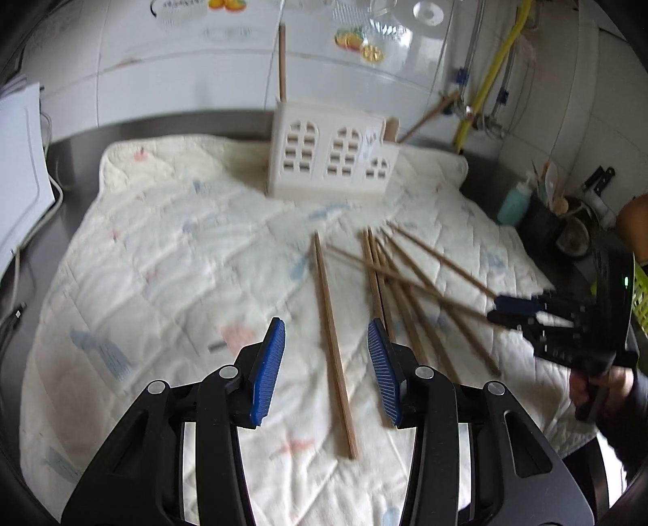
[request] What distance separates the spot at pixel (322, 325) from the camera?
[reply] 20.4 cm
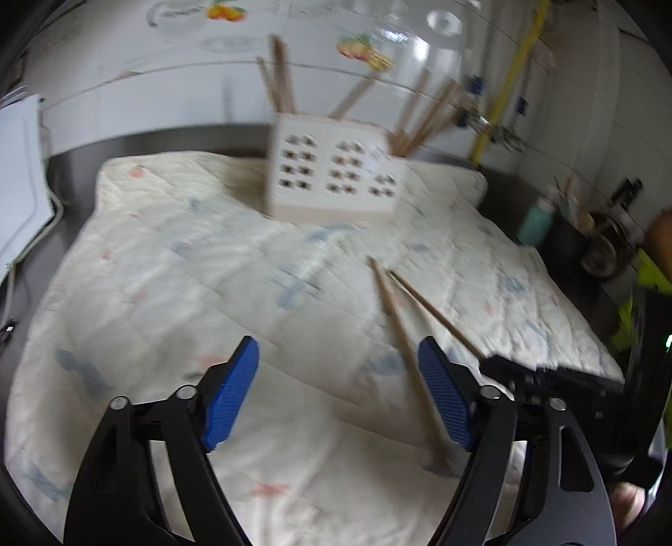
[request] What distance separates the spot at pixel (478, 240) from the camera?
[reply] 41.5 cm
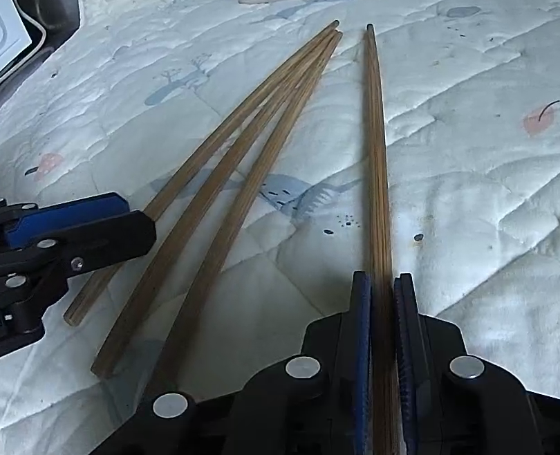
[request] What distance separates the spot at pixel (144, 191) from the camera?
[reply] 20.3 cm
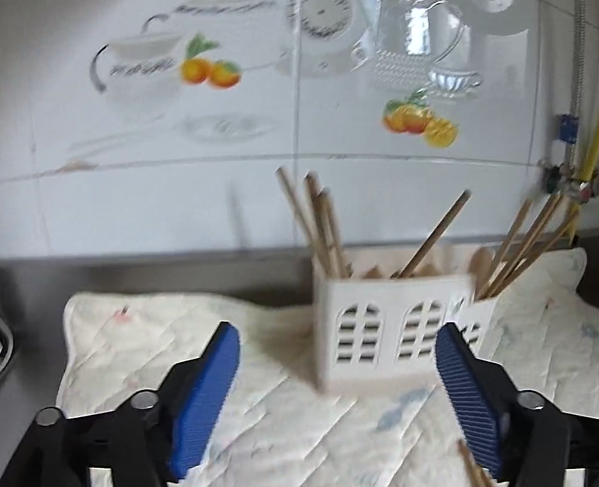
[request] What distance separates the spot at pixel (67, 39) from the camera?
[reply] 29.1 cm
